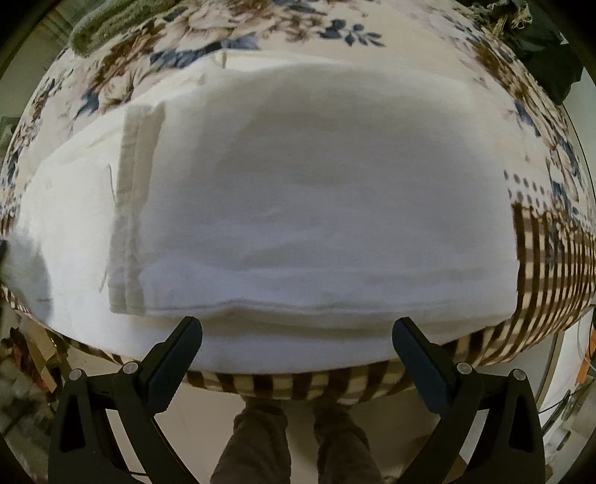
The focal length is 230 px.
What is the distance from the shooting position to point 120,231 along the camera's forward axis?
137 mm

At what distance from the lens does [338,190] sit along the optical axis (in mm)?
146

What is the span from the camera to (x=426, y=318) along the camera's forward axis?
13.6 centimetres

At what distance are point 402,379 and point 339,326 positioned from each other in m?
0.109

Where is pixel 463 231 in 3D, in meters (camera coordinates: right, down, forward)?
(0.128, -0.016, 0.140)

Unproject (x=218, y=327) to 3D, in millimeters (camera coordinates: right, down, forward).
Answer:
(-56, 53, 145)

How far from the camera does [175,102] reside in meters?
0.148

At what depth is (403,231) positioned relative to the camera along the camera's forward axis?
14.3 centimetres

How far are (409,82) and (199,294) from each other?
249 mm

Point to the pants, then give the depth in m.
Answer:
[317,209], 0.146 m

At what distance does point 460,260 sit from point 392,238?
0.199 ft

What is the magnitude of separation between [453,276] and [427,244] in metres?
0.033

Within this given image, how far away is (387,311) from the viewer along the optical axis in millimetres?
138

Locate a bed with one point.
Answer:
(551, 261)

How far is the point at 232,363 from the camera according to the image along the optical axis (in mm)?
144

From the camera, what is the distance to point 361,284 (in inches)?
5.54
